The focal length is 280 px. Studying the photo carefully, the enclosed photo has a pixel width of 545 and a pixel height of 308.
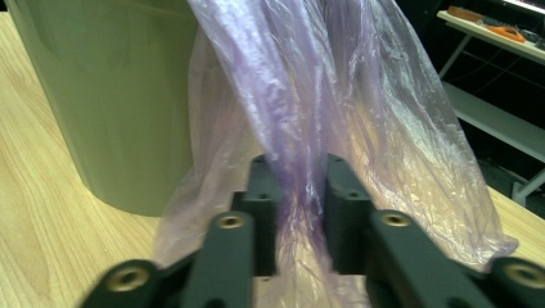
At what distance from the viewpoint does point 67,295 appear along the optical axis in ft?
0.577

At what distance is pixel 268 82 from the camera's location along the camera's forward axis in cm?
9.3

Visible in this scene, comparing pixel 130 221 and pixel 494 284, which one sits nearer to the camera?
pixel 494 284

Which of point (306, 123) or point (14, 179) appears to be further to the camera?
point (14, 179)

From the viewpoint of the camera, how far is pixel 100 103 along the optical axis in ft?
0.504

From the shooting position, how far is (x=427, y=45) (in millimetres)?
1549

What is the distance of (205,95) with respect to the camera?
0.457ft

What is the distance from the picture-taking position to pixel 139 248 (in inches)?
8.27

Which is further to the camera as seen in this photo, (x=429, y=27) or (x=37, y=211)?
(x=429, y=27)

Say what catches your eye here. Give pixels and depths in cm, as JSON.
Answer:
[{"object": "bin", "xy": [121, 102], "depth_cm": 15.2}, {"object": "bag", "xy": [302, 128], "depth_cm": 9.6}]

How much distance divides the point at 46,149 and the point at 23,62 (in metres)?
0.173

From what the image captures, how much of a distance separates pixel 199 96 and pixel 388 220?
0.107m

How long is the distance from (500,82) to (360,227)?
206.3 cm

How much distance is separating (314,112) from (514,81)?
6.677ft

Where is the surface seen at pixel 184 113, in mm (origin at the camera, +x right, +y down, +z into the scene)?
(-50, -24, 162)

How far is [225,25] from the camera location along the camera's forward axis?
3.52 inches

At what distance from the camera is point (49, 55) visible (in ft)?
0.463

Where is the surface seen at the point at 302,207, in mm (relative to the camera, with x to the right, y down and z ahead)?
(10, 17, 92)
